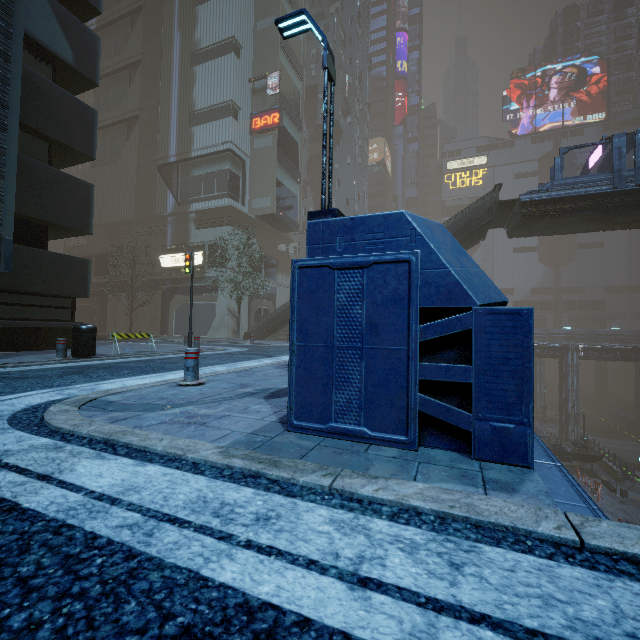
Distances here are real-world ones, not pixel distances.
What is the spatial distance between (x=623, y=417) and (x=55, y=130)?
242 ft

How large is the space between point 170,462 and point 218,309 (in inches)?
1103

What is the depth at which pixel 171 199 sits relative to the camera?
31.6 m

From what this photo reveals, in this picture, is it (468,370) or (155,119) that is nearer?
(468,370)

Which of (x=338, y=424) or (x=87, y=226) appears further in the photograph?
(x=87, y=226)

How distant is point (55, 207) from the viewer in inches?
452

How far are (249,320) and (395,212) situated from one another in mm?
30306

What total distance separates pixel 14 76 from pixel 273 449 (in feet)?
37.2

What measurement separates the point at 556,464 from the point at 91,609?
3357mm

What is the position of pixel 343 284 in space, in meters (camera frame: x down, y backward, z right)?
(-0.32, -2.88, 0.21)

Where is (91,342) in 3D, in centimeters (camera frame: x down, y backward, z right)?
(63, -902, -644)

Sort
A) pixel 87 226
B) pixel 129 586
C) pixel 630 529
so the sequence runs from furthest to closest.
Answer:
pixel 87 226, pixel 630 529, pixel 129 586

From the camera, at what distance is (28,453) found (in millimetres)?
2395

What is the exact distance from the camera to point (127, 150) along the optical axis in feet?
112

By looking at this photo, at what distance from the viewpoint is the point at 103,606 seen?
1.11 metres

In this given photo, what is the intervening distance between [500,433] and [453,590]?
1457mm

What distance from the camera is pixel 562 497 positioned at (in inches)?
88.6

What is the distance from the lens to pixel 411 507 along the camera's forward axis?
1770mm

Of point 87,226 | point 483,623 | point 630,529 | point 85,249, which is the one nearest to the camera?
point 483,623

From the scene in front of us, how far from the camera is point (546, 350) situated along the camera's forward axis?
39.9 metres

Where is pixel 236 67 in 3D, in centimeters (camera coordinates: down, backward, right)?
(-2355, -2984, -779)

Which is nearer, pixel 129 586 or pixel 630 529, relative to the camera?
pixel 129 586

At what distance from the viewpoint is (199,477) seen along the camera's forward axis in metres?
2.13
